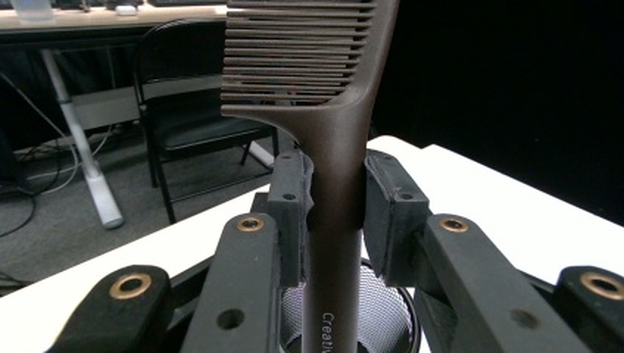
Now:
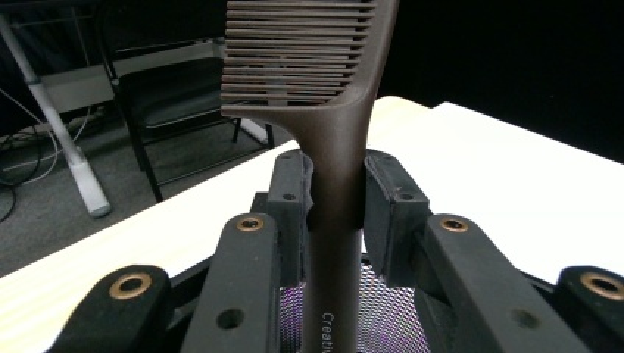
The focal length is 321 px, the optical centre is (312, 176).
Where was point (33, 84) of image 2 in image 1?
[64, 103]
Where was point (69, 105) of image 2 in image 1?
[94, 122]
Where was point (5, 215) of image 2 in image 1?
[23, 222]
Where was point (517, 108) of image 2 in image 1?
[506, 148]
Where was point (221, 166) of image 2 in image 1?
[229, 187]
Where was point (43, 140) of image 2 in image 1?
[63, 153]
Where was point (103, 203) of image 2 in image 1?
[116, 216]
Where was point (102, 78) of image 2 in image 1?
[127, 101]
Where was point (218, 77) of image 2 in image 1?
hidden
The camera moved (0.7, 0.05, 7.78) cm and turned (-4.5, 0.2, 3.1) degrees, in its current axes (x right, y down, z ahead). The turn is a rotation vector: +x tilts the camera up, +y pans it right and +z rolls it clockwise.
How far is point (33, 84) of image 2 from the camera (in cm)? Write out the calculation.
In image 1: (64, 103)
Lens distortion: small
Without the rotation = (64, 103) rotated by (4.5, -0.2, -3.1) degrees = (53, 90)
Shift in x = 53 - 33 = 20 px
Pixels from centre = 53 - 312 = -259 px
Depth = (focal length * move right - pixels from centre * move ahead) / shift = (321 * 0.7 - (-259) * 7.78) / 20 = (224.7 - (-2015.02)) / 20 = 2239.72 / 20 = 112.0 cm
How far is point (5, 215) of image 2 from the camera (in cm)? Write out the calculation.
In image 1: (23, 222)
Lens distortion: small
Without the rotation = (23, 222) rotated by (4.5, -0.2, -3.1) degrees = (26, 212)
Shift in x = 26 - 5 = 21 px
Pixels from centre = 26 - 312 = -286 px
Depth = (focal length * move right - pixels from centre * move ahead) / shift = (321 * 0.7 - (-286) * 7.78) / 21 = (224.7 - (-2225.08)) / 21 = 2449.78 / 21 = 116.7 cm
